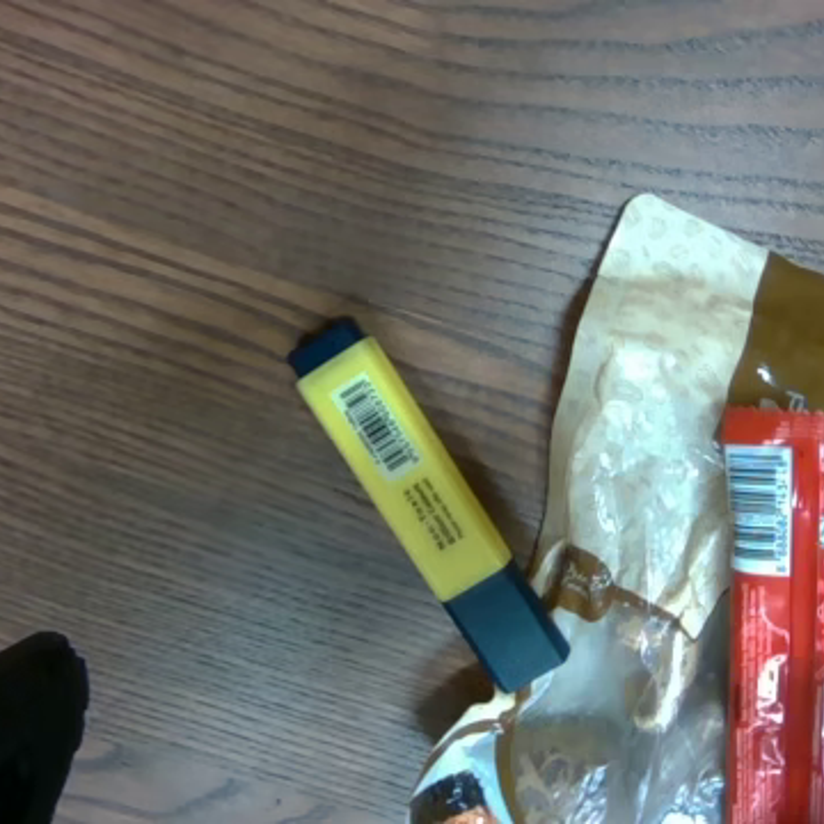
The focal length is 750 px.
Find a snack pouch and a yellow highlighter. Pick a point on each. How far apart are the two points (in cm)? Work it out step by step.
Snack pouch: pixel (719, 328), depth ~ 20.2 cm
Yellow highlighter: pixel (353, 390), depth ~ 20.3 cm
Offset in the image plane ~ 10.1 cm
Depth offset = 20.3 - 20.2 = 0.1 cm
Total distance = sqrt(offset in the image plane**2 + depth offset**2) = sqrt(10.1**2 + 0.1**2) = 10.1 cm
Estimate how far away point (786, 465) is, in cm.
18.6
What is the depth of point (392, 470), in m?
0.21
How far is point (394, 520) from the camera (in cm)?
20.8
